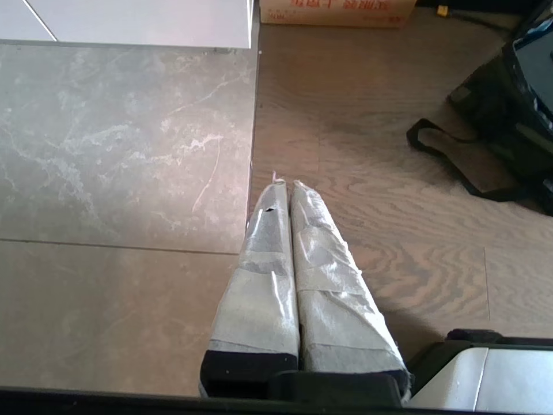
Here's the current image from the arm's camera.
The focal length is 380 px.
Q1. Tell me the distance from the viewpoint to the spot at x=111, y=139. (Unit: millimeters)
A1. ~724 millimeters

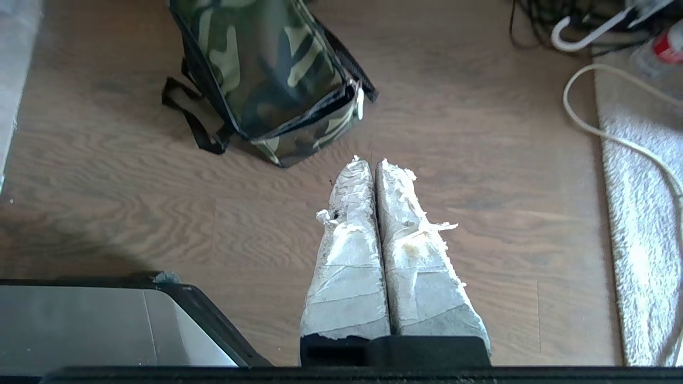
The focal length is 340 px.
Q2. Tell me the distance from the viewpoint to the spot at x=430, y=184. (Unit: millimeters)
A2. ~673 millimeters

